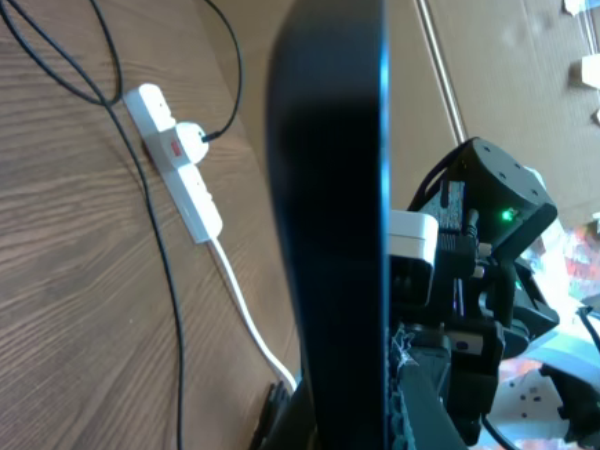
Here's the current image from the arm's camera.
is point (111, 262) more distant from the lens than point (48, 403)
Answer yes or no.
Yes

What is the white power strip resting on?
The white power strip is resting on a brown surface with a wood-grain pattern.

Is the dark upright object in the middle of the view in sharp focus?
No, it looks blurry, especially towards its top.

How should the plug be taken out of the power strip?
Grip the body of the plug firmly and pull it straight out, rather than tugging on its cable.

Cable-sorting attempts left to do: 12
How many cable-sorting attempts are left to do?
There are 12 attempts left to do.

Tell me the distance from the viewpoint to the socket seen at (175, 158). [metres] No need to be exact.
Roughly 0.55 m

